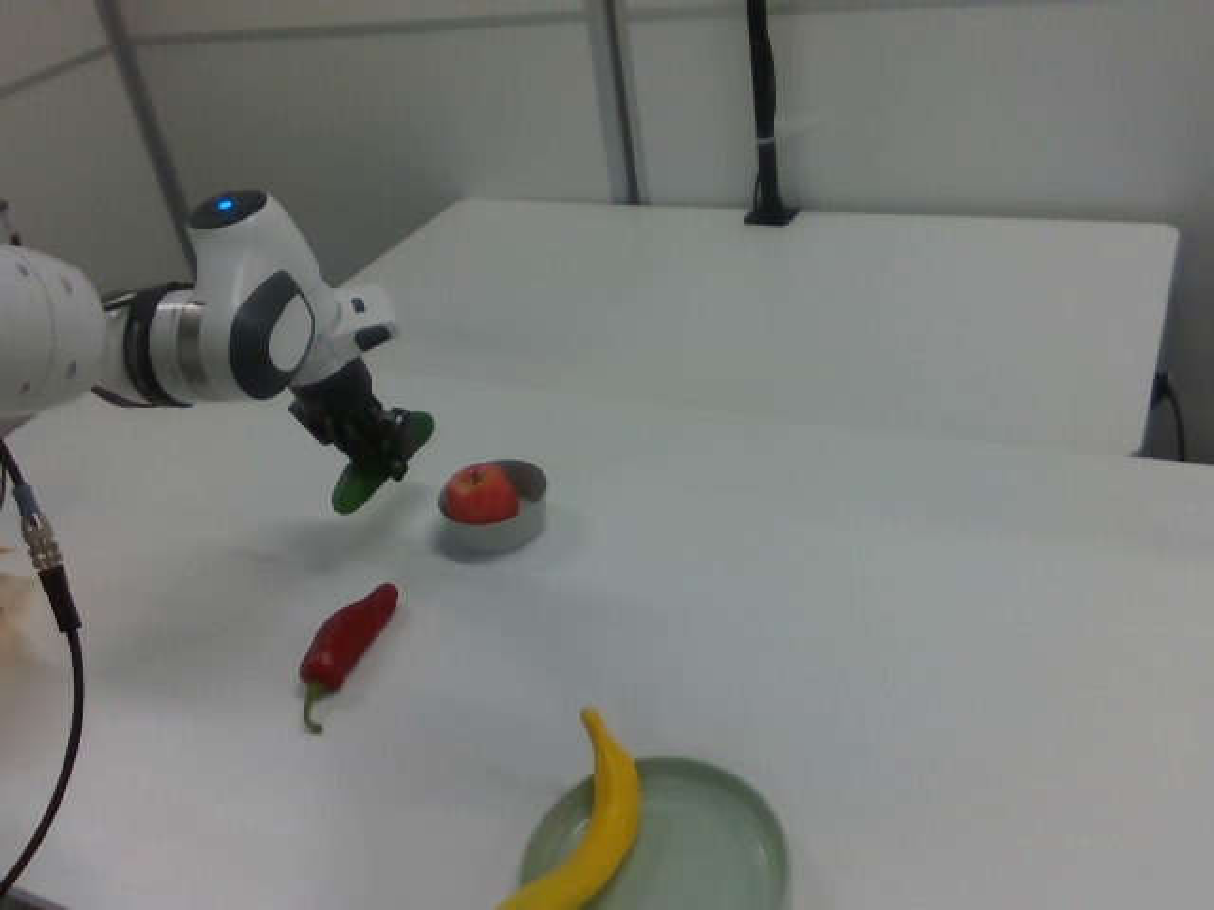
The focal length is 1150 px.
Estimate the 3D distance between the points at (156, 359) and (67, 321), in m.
0.225
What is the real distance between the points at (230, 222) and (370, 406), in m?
0.251
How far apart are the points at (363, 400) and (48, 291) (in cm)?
42.9
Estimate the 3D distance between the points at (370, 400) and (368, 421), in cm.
2.2
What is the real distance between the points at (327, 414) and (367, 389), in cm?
4.5
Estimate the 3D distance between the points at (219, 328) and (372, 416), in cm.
23.5
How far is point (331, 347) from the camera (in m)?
1.056
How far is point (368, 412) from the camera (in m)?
1.133
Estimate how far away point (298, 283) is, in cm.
100.2
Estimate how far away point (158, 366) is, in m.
0.942
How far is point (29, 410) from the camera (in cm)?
73.1
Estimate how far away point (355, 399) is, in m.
1.115
